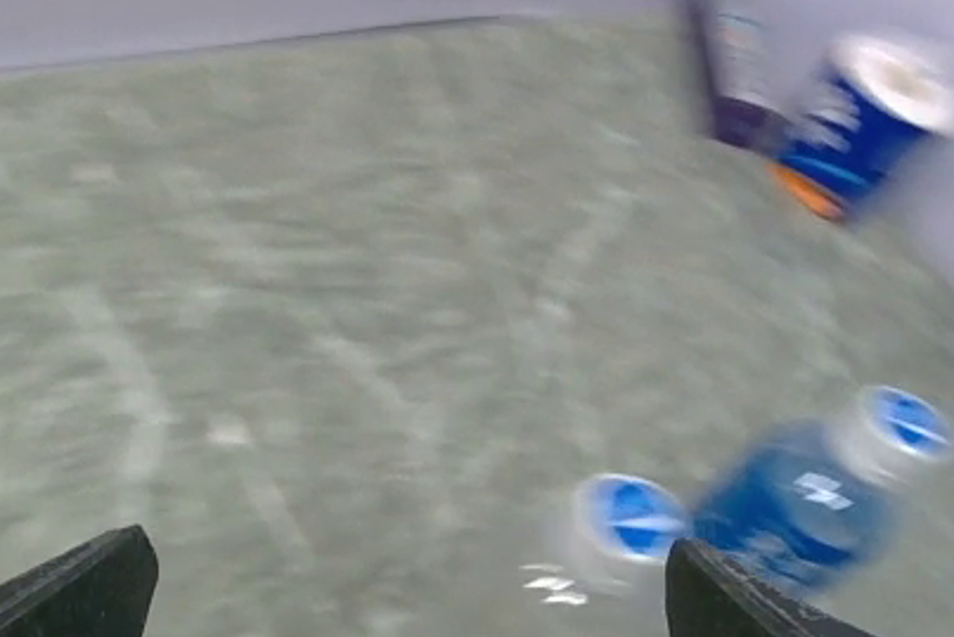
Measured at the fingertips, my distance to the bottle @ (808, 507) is 0.248 m.
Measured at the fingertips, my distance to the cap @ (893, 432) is 0.245 m.
